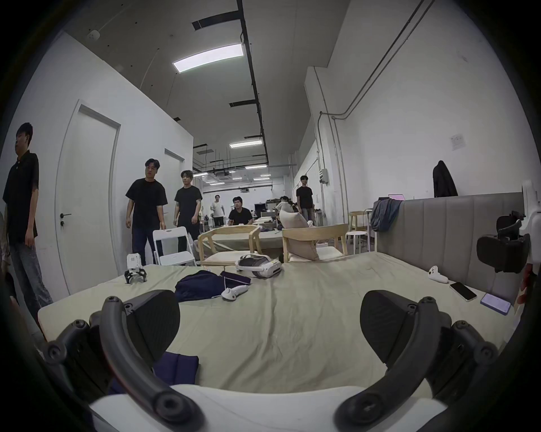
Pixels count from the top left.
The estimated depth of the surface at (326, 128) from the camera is 365.2 cm.
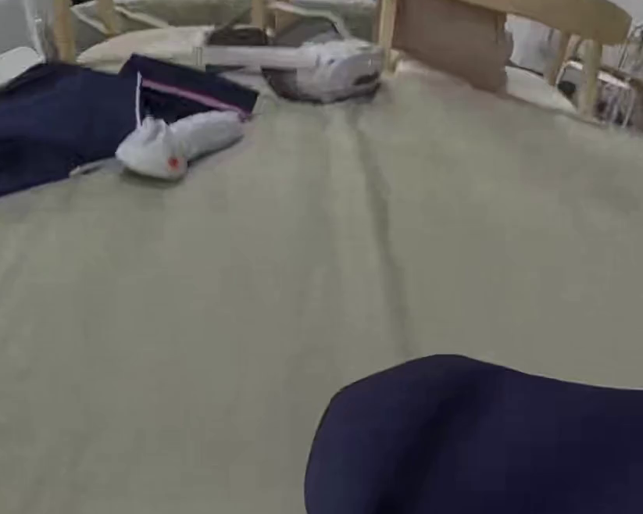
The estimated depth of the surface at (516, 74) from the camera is 107.3 cm.
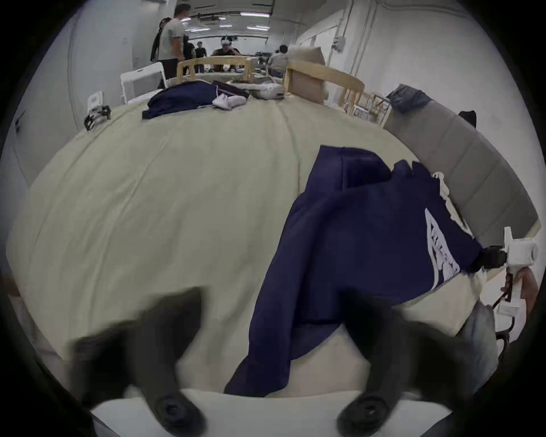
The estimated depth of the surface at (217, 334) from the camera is 10.6 cm.
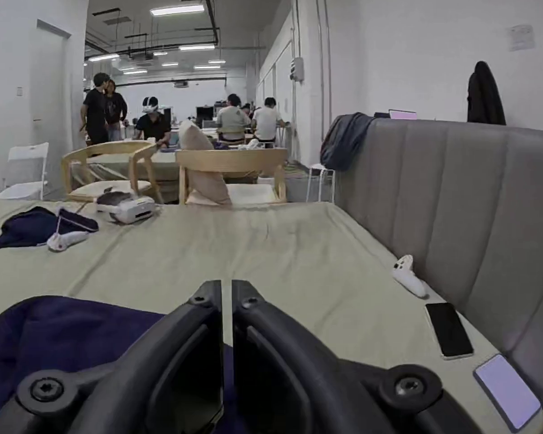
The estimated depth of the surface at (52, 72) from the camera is 208.2 cm.
